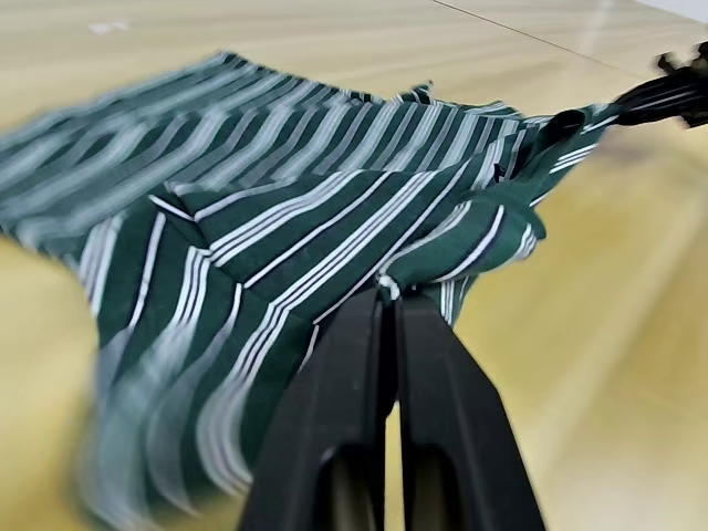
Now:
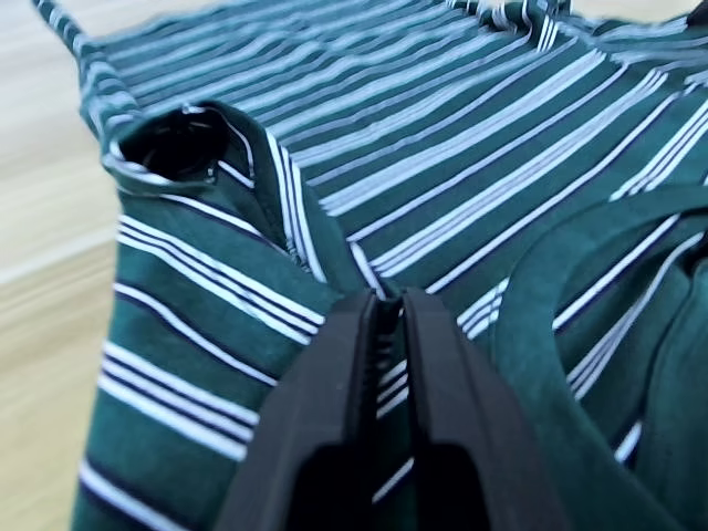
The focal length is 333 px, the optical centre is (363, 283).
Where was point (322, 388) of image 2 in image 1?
on the gripper
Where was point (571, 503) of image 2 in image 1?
on the gripper
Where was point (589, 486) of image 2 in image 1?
on the gripper
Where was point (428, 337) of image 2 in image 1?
on the gripper
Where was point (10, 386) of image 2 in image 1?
out of view
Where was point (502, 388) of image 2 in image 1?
on the gripper
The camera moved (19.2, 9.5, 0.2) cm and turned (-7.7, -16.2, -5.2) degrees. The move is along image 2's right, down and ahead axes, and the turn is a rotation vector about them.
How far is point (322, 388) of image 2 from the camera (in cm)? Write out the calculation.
Same point in image 1: it moves with the camera, so can't triangulate
Depth by eye: about 6.3 cm
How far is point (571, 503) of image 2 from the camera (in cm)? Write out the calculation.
Same point in image 1: it moves with the camera, so can't triangulate
Depth by eye: about 7.6 cm
